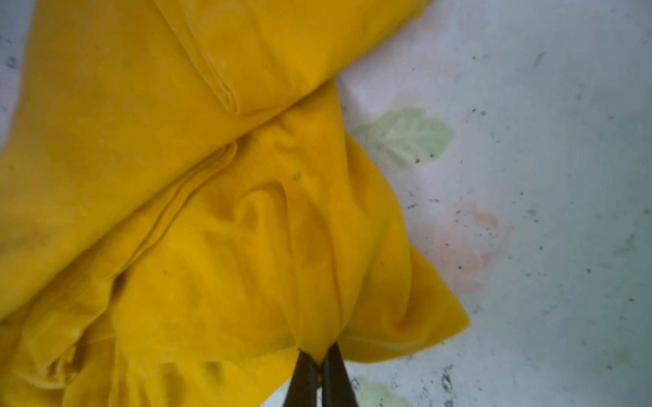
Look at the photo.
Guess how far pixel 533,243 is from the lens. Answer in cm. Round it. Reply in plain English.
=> The z-distance from the camera to pixel 533,243 is 12cm.
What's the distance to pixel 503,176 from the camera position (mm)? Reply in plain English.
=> Measured from the camera, pixel 503,176 is 122mm away.
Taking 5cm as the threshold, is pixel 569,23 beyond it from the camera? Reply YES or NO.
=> YES
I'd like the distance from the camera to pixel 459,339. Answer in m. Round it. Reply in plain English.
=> From the lens, pixel 459,339 is about 0.12m away.
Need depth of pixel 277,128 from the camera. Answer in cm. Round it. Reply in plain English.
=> In camera coordinates, pixel 277,128 has a depth of 10cm.
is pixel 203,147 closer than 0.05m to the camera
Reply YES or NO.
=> NO
